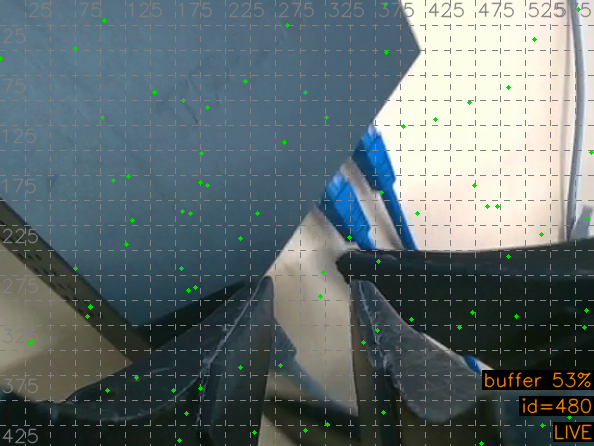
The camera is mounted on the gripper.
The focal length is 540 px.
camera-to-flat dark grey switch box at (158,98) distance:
125 mm
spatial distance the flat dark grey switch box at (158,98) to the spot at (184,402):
78 mm
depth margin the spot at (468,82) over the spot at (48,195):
189 mm
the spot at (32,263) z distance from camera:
122 mm
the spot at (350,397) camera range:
216 mm
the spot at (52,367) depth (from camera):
132 mm
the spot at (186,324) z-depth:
130 mm
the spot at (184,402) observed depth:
70 mm
